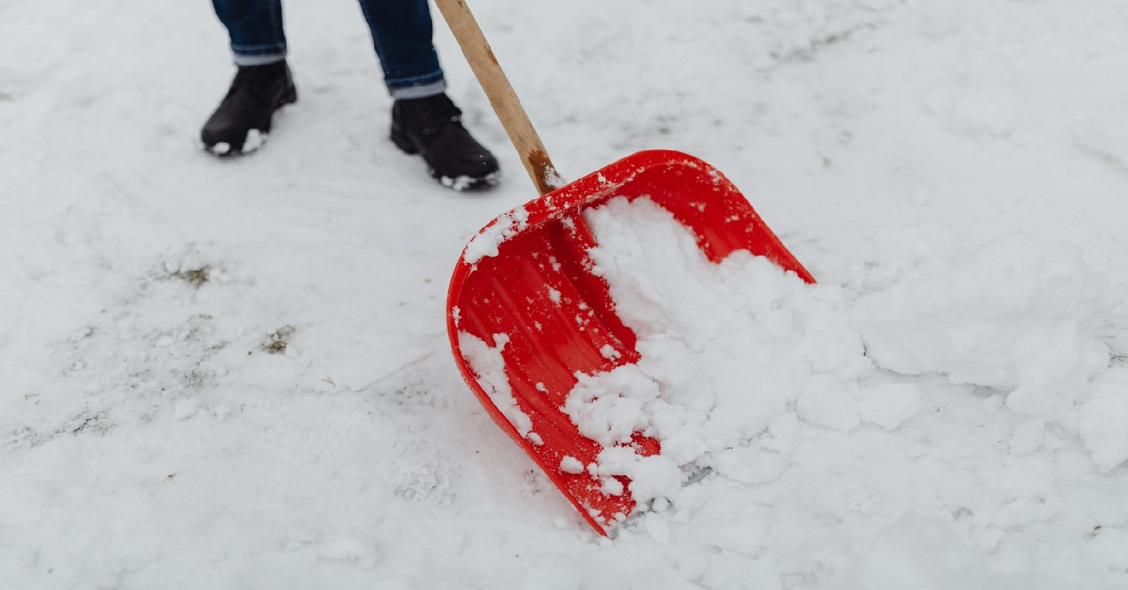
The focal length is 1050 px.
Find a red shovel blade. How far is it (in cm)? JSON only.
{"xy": [579, 309], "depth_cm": 134.1}
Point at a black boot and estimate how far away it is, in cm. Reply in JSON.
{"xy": [442, 142], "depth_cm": 166.2}
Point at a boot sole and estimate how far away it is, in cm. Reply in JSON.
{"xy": [261, 132], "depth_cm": 174.0}
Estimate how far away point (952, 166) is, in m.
1.621
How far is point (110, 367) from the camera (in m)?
1.356
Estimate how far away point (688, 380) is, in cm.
126.1
